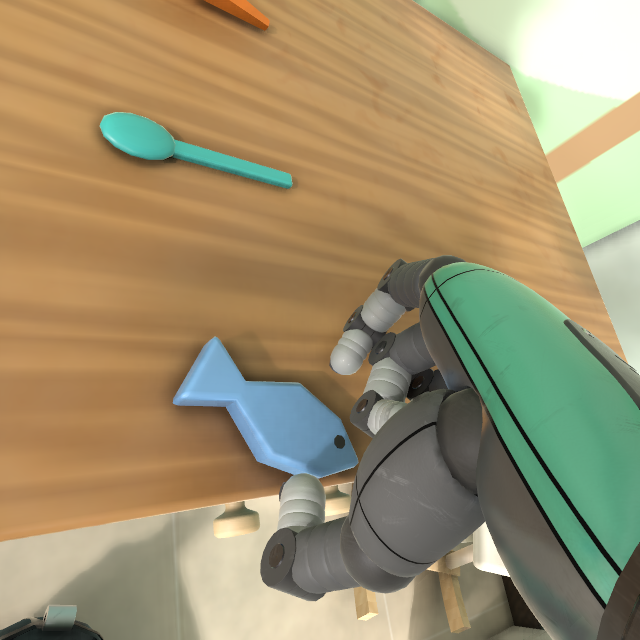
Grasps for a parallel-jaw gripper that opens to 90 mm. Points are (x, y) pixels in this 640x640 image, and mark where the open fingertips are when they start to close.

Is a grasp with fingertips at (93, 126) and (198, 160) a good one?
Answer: No

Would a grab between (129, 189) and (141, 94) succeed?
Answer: Yes

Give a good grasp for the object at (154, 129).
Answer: [[141, 184], [156, 108]]

